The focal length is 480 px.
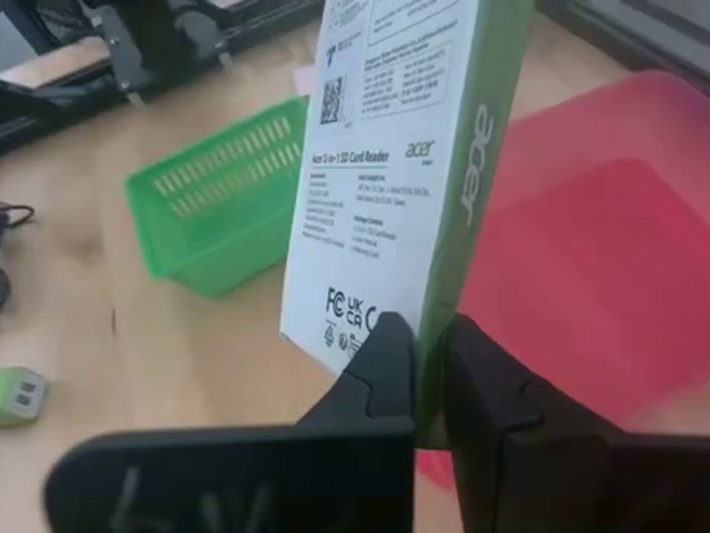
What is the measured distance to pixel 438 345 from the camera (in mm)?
92

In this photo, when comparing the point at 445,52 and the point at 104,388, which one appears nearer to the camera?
the point at 445,52

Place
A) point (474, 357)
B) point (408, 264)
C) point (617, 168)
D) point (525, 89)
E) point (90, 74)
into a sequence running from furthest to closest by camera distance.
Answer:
1. point (90, 74)
2. point (525, 89)
3. point (617, 168)
4. point (408, 264)
5. point (474, 357)

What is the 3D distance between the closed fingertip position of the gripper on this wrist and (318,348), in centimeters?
4.0

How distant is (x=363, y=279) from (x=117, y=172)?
0.44 m

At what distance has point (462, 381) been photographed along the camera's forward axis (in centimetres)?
7.5

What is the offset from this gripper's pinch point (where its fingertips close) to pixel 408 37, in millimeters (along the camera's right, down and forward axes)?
(-4, -70, 0)

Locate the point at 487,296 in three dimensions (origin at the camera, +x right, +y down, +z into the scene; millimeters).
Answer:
(89, 20, 315)

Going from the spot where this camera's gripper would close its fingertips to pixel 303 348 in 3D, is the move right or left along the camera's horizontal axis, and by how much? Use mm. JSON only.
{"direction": "left", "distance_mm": 32}

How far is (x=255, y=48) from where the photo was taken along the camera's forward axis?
55.6cm

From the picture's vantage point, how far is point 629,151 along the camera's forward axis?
348 millimetres

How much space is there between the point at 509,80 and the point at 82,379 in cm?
36.2

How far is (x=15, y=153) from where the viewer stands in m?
0.53

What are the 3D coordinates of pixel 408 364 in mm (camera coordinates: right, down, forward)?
(9, 16, 77)

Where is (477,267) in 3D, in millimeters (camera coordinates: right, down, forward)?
(86, 0, 330)

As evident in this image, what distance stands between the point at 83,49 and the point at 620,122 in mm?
622

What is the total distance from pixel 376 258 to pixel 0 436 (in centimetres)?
35.3

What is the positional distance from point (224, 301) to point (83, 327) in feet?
0.37

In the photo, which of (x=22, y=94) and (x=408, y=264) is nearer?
(x=408, y=264)

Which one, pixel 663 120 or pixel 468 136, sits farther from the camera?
pixel 663 120

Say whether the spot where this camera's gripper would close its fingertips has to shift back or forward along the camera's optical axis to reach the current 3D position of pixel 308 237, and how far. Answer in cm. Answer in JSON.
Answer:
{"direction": "forward", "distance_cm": 4.2}

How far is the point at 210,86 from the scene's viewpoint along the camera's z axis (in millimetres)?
529

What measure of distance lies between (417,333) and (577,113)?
0.963 feet

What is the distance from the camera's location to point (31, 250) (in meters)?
0.44

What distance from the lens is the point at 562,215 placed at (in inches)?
13.31

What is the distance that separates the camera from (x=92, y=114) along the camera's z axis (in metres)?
0.54

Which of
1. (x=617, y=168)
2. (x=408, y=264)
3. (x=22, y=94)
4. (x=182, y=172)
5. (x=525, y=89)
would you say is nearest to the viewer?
(x=408, y=264)
